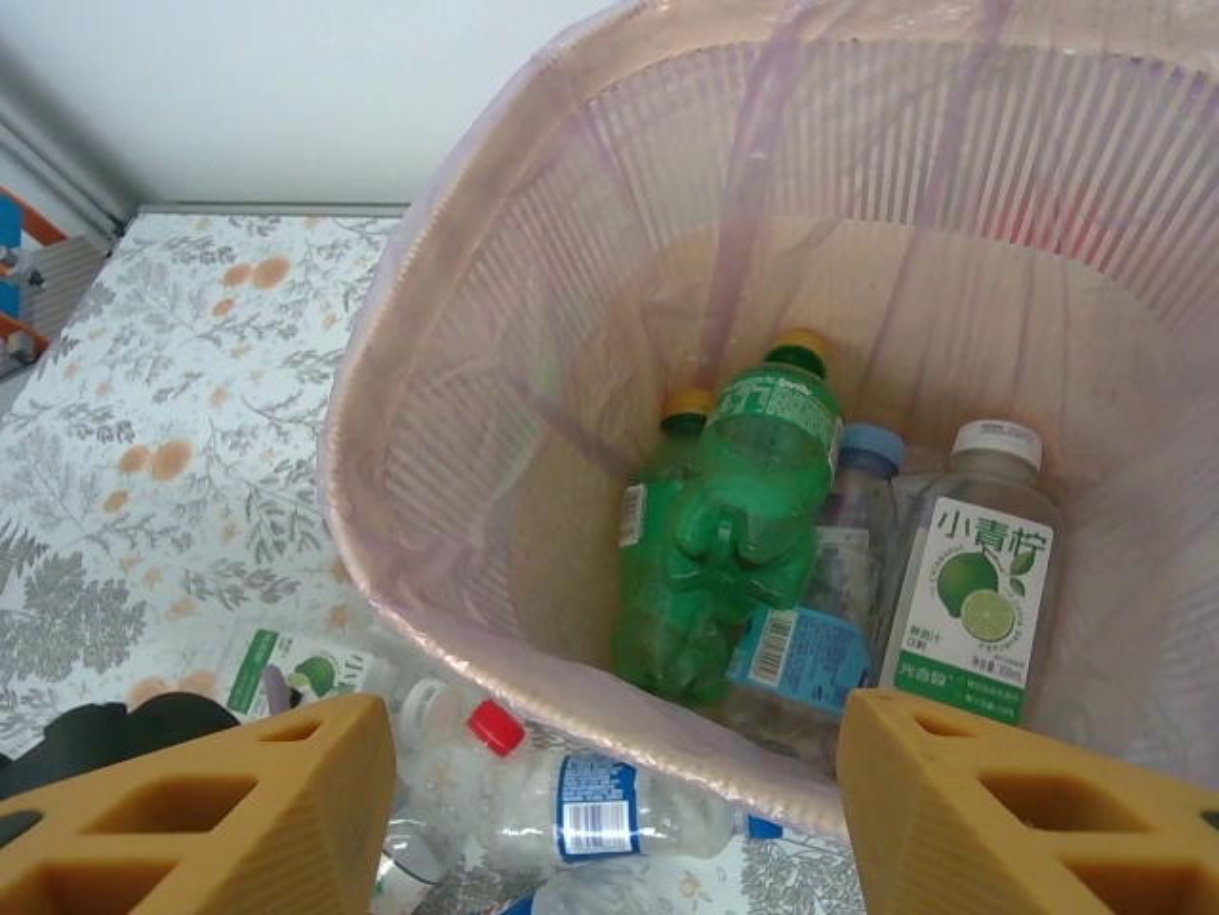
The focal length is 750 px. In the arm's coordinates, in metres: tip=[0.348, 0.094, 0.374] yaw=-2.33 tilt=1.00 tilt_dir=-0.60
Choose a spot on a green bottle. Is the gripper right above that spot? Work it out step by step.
Green bottle: at (743, 523)
Going straight down, the gripper lands at: (691, 783)
Error right in the image ≈ 0.008 m
Error up in the image ≈ 0.107 m
Image right, in the arm's axes = (cos(yaw), sin(yaw)) = (cos(-2.33), sin(-2.33)) = (-0.688, -0.725)
Image up, in the arm's axes = (-sin(yaw), cos(yaw)) = (0.725, -0.688)
Move = error right * image right + error up * image up = 0.008 * (-0.688, -0.725) + 0.107 * (0.725, -0.688) = (0.072, -0.079) m
Goal = tip + move = (0.348, 0.094) + (0.072, -0.079) = (0.420, 0.015) m
Distance to move = sqrt(0.072^2 + (-0.079)^2) = 0.107 m
Lined up (within 0.02 m)? 0.107 >= 0.02, so no
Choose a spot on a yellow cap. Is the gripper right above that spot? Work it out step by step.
Yellow cap: at (688, 399)
Going straight down, the gripper lands at: (691, 783)
Error right in the image ≈ -0.018 m
Error up in the image ≈ 0.211 m
Image right, in the arm's axes = (cos(yaw), sin(yaw)) = (cos(-2.33), sin(-2.33)) = (-0.688, -0.725)
Image up, in the arm's axes = (-sin(yaw), cos(yaw)) = (0.725, -0.688)
Move = error right * image right + error up * image up = -0.018 * (-0.688, -0.725) + 0.211 * (0.725, -0.688) = (0.165, -0.132) m
Goal = tip + move = (0.348, 0.094) + (0.165, -0.132) = (0.513, -0.038) m
Distance to move = sqrt(0.165^2 + (-0.132)^2) = 0.211 m
Lined up (within 0.02 m)? 0.211 >= 0.02, so no
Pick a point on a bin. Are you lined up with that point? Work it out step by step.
Bin: at (962, 189)
Going straight down, the gripper lands at: (691, 783)
Error right in the image ≈ 0.107 m
Error up in the image ≈ 0.213 m
Image right, in the arm's axes = (cos(yaw), sin(yaw)) = (cos(-2.33), sin(-2.33)) = (-0.688, -0.725)
Image up, in the arm's axes = (-sin(yaw), cos(yaw)) = (0.725, -0.688)
Move = error right * image right + error up * image up = 0.107 * (-0.688, -0.725) + 0.213 * (0.725, -0.688) = (0.081, -0.224) m
Goal = tip + move = (0.348, 0.094) + (0.081, -0.224) = (0.429, -0.130) m
Distance to move = sqrt(0.081^2 + (-0.224)^2) = 0.238 m
Lined up (within 0.02 m)? 0.238 >= 0.02, so no
